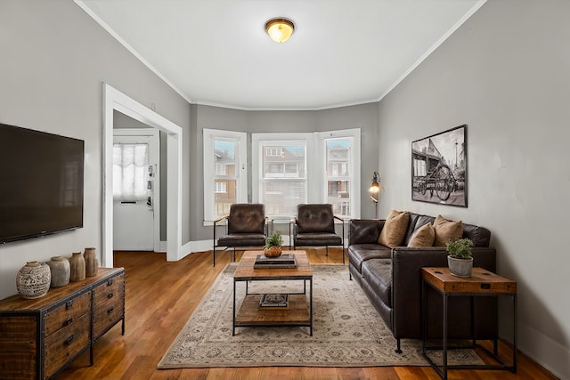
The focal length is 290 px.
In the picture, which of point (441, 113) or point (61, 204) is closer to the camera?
point (61, 204)

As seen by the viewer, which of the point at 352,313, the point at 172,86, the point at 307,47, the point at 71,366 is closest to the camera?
the point at 71,366

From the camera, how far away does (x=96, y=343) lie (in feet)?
7.56

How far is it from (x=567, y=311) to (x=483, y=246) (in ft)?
2.13

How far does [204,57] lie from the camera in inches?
139

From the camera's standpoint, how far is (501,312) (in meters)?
2.30

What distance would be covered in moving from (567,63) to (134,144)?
581cm

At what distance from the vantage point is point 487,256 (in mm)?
2227

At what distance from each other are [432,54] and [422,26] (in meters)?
0.59

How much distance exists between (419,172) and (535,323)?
79.0 inches

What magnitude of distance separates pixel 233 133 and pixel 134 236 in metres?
2.72

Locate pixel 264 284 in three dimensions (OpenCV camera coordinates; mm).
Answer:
(-264, 1189, 3648)

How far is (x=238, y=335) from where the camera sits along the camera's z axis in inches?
94.3

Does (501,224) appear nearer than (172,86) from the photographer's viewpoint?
Yes

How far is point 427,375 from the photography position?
6.20ft

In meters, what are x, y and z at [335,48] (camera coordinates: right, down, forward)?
(0.58, -1.63, 3.33)

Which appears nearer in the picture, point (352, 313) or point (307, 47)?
point (352, 313)

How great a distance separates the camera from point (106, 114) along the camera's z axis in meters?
2.81

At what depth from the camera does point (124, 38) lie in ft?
10.1

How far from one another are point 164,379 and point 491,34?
3575 millimetres

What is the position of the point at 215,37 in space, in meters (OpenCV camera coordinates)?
(-0.73, -1.62, 3.07)

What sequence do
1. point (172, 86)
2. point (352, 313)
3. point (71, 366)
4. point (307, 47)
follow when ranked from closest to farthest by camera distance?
point (71, 366)
point (352, 313)
point (307, 47)
point (172, 86)

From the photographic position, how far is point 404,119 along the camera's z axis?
4148 millimetres
